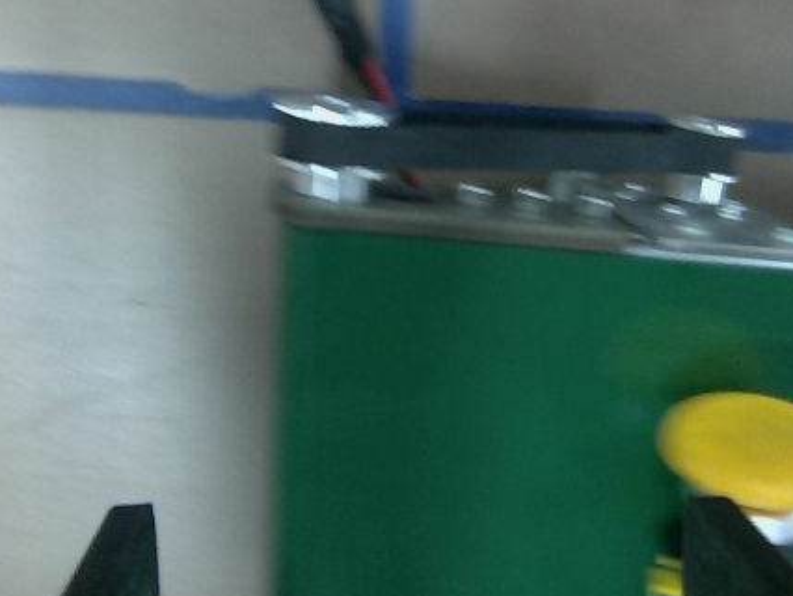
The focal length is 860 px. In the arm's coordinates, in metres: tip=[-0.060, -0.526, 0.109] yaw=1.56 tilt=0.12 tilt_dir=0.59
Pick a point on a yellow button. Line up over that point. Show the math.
Yellow button: pixel (756, 449)
Going straight down, the gripper lands at: (377, 376)
Gap right in the image ≈ 0.089 m
Gap up in the image ≈ -0.011 m
Image right, in the arm's axes = (cos(yaw), sin(yaw)) = (cos(1.56), sin(1.56)) = (0.011, 1.000)
Image up, in the arm's axes = (-sin(yaw), cos(yaw)) = (-1.000, 0.011)
Move = gap right · image right + gap up · image up = 0.089 · (0.011, 1.000) + (-0.011) · (-1.000, 0.011) = (0.012, 0.089) m
Target = tip + move = (-0.060, -0.526) + (0.012, 0.089) = (-0.048, -0.437) m
Length of the move = √(0.012² + 0.089²) = 0.090 m
Lined up before the move (within 0.02 m)? 0.090 ≥ 0.02, so no
